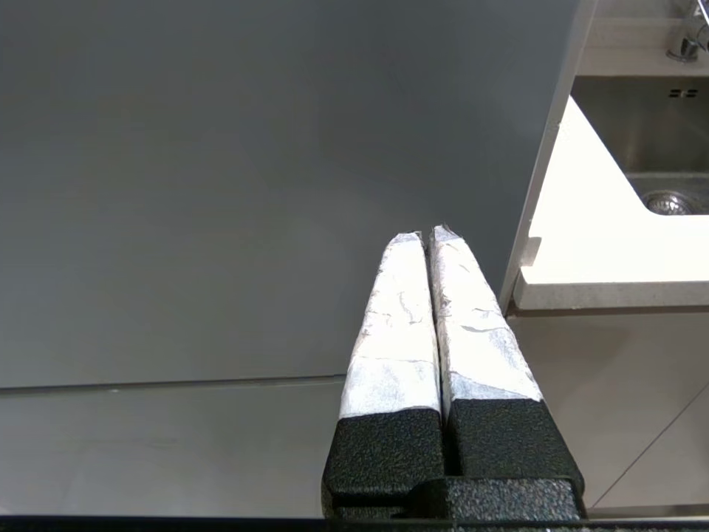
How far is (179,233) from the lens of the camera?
0.26 m

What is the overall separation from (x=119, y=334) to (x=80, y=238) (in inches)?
3.27

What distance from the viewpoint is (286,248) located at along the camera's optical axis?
27.2 cm

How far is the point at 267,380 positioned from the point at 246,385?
0.056ft

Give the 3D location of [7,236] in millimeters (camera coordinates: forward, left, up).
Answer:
(259, 181, 15)

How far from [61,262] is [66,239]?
0.02m

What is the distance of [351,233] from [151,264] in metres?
0.11

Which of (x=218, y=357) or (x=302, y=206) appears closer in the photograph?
(x=302, y=206)

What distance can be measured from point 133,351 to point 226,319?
76mm

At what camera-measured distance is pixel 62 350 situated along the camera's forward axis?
332 mm

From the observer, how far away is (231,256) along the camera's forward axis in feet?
0.90

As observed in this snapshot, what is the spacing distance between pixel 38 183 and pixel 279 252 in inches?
4.73

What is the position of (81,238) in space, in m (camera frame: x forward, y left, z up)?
(0.260, 0.144, 0.015)

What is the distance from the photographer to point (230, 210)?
0.26m

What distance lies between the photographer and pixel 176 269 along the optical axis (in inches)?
10.93

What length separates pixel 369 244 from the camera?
27.2 centimetres

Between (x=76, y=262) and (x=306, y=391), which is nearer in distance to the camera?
(x=76, y=262)

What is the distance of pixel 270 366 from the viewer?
0.36m

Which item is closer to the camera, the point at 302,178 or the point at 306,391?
the point at 302,178

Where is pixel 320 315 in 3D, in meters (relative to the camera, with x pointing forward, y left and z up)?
(0.311, 0.022, -0.032)

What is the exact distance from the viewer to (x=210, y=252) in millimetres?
273
